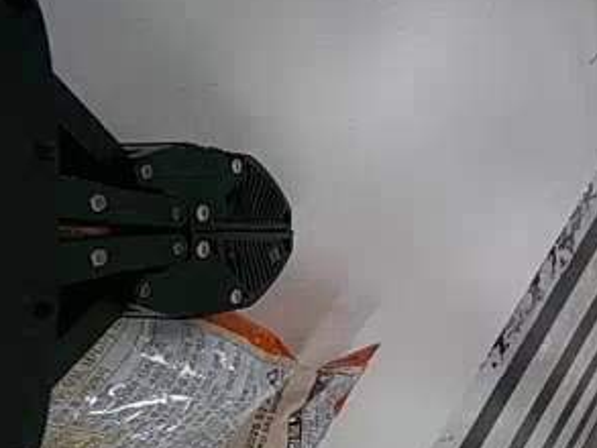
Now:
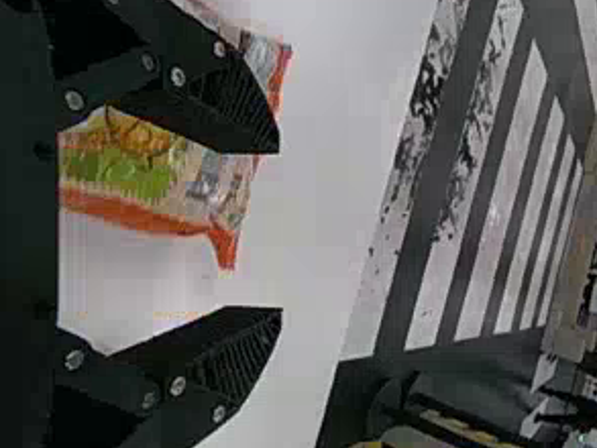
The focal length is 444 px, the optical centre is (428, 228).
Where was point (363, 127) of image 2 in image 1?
[439, 368]
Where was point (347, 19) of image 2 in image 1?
[459, 262]
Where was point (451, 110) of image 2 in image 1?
hidden
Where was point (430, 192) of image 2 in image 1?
hidden
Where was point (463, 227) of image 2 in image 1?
[510, 357]
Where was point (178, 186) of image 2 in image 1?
out of view
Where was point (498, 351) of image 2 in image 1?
out of view
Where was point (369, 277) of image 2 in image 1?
hidden
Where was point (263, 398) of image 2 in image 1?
out of view
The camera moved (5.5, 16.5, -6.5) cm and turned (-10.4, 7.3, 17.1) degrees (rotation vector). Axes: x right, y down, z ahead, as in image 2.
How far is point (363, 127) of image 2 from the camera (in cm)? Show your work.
Match in image 1: (439, 368)
Lens distortion: small
Without the rotation = (439, 368) rotated by (10.4, -7.3, -17.1) degrees = (411, 284)
Shift in y = 284 - 127 = 157 px
Pixels from centre = 284 - 228 = 56 px
Depth = (focal length × move down - pixels from centre × move ahead) / shift = (444 × 16.5 - 56 × (-6.5)) / 157 = (7326 - (-364)) / 157 = 7690 / 157 = 49.0 cm
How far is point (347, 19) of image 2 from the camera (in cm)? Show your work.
Match in image 1: (459, 262)
Lens distortion: small
Without the rotation = (459, 262) rotated by (10.4, -7.3, -17.1) degrees = (400, 180)
Shift in y = 180 - 19 = 161 px
Pixels from centre = 180 - 228 = -48 px
Depth = (focal length × move down - pixels from centre × move ahead) / shift = (444 × 16.5 - (-48) × (-6.5)) / 161 = (7326 - 312) / 161 = 7014 / 161 = 43.6 cm
